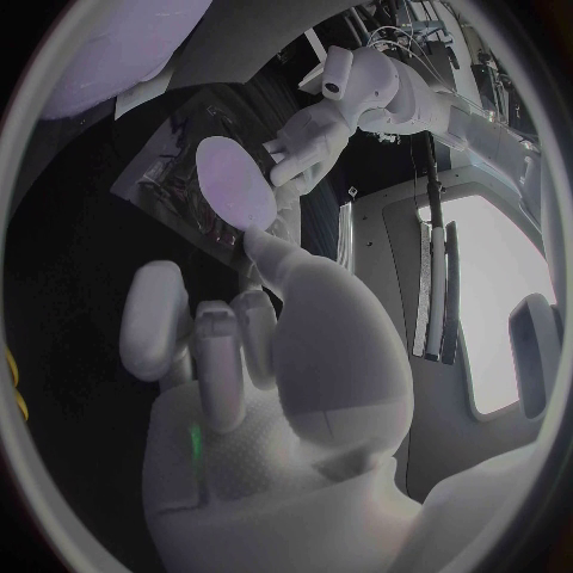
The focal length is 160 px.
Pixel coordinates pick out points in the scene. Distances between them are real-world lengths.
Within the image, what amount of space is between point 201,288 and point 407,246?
2074 mm

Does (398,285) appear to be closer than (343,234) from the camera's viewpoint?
Yes

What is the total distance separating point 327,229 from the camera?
2055 mm

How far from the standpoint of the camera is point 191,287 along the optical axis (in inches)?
22.13

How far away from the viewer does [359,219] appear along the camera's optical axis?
230.9 cm

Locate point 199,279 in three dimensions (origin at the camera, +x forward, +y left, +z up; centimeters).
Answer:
(59.6, 33.1, 1.9)

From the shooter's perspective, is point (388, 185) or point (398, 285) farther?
point (388, 185)

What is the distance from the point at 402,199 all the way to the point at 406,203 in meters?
0.103

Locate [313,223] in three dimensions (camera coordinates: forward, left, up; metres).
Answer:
(1.664, -0.339, 0.538)

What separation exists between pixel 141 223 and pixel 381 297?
1858mm

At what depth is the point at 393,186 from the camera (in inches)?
86.17

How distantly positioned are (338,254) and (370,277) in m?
0.633

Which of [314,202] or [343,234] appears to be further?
[343,234]

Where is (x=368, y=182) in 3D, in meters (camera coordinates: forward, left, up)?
(2.399, -1.541, 1.489)

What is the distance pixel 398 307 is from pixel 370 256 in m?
0.696

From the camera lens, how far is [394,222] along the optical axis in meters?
1.822

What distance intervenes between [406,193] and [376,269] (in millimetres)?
1356

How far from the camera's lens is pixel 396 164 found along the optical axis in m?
1.970

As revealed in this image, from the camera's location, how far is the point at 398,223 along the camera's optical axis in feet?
5.838

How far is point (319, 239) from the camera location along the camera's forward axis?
68.81 inches

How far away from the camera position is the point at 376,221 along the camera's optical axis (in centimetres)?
205.2
